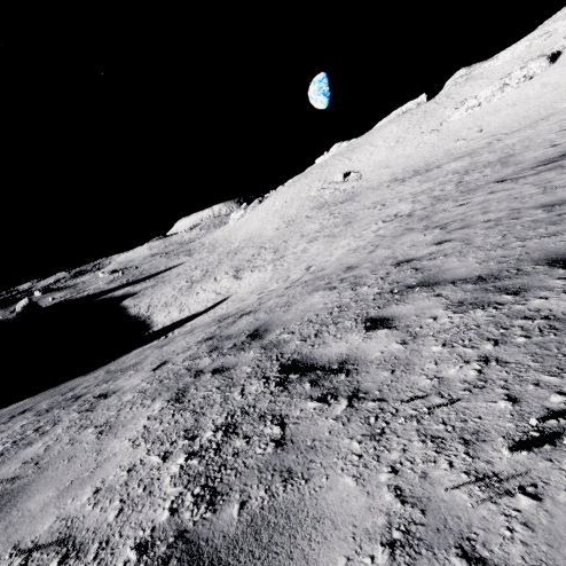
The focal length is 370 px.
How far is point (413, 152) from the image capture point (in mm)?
53997

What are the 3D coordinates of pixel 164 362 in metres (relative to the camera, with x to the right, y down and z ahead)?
(-2.20, 1.45, 6.68)

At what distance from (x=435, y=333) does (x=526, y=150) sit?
2730 cm

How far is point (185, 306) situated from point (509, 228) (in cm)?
3538

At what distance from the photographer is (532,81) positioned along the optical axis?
46.3 metres

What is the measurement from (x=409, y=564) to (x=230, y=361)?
11.8 ft

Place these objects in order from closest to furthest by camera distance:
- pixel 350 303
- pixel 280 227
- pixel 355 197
pixel 350 303, pixel 355 197, pixel 280 227

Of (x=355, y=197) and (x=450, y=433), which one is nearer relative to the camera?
(x=450, y=433)

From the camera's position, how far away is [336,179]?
206ft

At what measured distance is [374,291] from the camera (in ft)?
18.3

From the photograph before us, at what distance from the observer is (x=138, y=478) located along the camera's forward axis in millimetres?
2706

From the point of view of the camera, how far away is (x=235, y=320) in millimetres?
8810

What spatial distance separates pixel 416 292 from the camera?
4.61 m

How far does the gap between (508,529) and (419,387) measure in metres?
1.09

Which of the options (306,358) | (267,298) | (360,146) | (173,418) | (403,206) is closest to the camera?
(173,418)

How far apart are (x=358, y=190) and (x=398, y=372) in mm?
53487

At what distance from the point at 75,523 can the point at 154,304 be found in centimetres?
4615

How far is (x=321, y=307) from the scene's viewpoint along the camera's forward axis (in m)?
5.96

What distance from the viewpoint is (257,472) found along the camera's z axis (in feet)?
7.40

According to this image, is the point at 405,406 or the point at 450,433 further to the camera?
the point at 405,406

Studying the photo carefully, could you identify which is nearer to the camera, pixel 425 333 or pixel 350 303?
pixel 425 333

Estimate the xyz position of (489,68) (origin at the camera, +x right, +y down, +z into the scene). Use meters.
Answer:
(33.92, -35.72, 61.64)

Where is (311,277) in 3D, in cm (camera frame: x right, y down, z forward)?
(82, -19, 1154)
